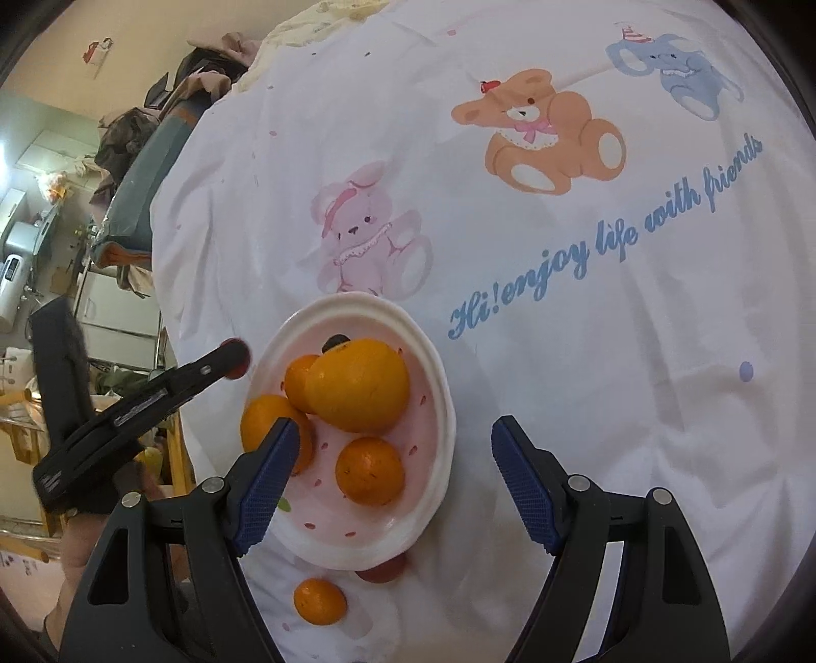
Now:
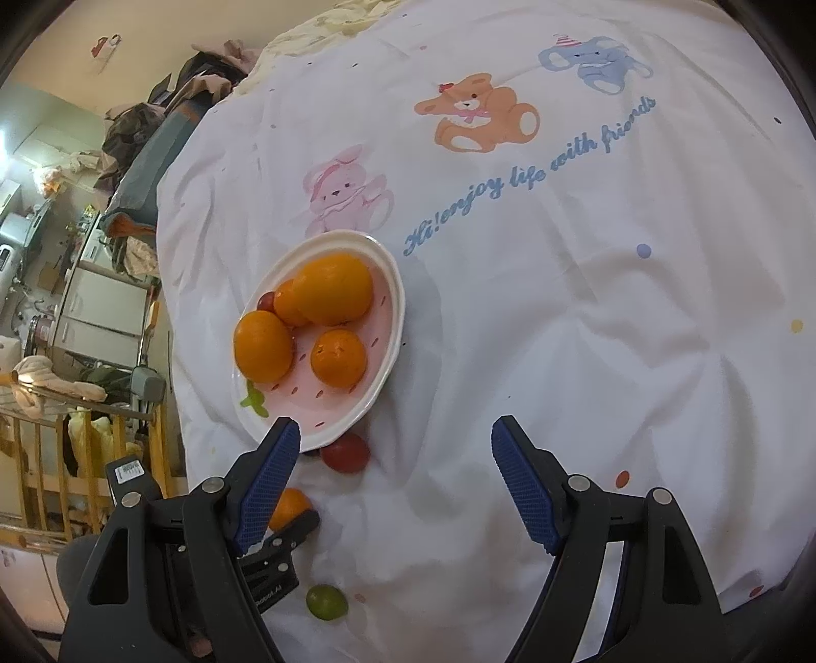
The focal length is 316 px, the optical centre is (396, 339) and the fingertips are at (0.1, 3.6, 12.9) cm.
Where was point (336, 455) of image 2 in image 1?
[372, 574]
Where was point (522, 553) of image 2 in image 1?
out of view
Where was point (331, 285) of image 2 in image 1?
[358, 394]
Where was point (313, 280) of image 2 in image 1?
[335, 382]
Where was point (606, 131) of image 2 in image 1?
[709, 178]
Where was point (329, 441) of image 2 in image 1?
[363, 570]
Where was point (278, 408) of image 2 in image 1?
[300, 501]
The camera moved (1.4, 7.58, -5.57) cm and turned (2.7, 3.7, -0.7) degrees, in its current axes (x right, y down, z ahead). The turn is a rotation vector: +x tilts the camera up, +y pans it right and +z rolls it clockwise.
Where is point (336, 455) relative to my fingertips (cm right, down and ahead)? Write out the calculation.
Match in image 1: (372, 574)
Lens distortion: too large to triangulate
Depth ≈ 21.1 cm
Right of the camera ≈ -4.3 cm
Down from the camera ≈ 8.3 cm
Offset = (right, down, depth) − fingertips = (-4.3, 8.3, 21.1) − (0.1, 3.6, 12.9) = (-4.4, 4.7, 8.2) cm
If I closed now, would that point be between the fingertips? no
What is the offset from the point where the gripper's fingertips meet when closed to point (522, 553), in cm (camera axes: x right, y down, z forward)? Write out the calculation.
Match in image 1: out of view, so can't triangulate
Depth ≈ 13.9 cm
Right of the camera ≈ 7.2 cm
Down from the camera ≈ 12.2 cm
Offset = (right, down, depth) − fingertips = (7.2, 12.2, 13.9) − (0.1, 3.6, 12.9) = (7.1, 8.6, 1.0) cm
If I closed now, would that point be between the fingertips? no
